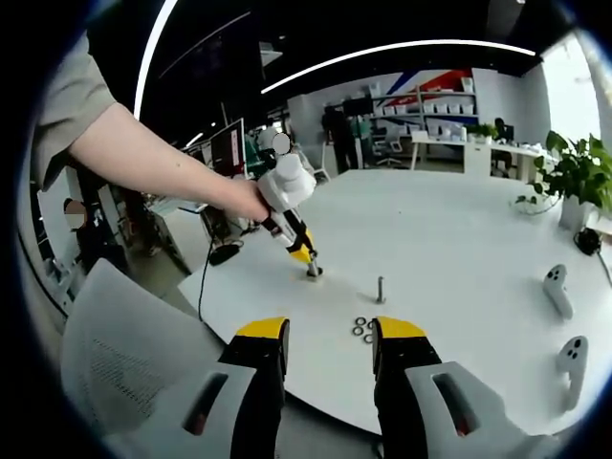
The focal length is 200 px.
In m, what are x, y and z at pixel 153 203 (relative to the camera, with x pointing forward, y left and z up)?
(2.758, 3.095, 0.521)

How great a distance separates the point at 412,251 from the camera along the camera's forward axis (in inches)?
17.08

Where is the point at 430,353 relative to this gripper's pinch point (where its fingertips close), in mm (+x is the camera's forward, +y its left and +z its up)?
(-62, -35, 3)

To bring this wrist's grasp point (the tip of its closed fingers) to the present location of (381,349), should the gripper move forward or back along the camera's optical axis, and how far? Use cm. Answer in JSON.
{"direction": "back", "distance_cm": 5.1}

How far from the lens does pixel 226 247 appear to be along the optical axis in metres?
0.59

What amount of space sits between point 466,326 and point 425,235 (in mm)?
282

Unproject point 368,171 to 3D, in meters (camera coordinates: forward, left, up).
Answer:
(1.157, -0.282, 0.358)

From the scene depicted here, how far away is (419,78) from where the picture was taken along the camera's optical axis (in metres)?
3.70

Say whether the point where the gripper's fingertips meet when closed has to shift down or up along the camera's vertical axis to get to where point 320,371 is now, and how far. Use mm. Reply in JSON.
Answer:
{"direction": "down", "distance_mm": 142}

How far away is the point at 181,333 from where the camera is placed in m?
0.27

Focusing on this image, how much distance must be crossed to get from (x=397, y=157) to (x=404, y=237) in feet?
14.74

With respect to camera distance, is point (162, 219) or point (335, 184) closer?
point (335, 184)

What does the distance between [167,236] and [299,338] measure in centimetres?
237.4

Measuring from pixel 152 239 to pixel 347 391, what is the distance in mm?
3979

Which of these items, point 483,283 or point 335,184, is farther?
point 335,184

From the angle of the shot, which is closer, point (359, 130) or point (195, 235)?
point (195, 235)

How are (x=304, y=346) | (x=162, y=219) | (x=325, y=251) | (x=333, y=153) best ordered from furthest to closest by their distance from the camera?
(x=333, y=153)
(x=162, y=219)
(x=325, y=251)
(x=304, y=346)

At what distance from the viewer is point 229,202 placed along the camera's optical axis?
271mm

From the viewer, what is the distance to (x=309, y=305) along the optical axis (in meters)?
0.36

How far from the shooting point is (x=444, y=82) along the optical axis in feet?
11.04

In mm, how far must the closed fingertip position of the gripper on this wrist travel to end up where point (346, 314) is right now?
215

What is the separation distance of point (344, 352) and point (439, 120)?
5.45m

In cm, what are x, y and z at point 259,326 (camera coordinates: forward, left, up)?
(9.2, 3.2, -4.9)

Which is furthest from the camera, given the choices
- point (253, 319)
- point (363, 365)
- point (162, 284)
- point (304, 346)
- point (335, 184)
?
point (162, 284)

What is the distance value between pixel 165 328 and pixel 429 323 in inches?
17.31

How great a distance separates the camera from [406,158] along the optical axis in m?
4.22

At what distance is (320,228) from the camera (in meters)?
0.62
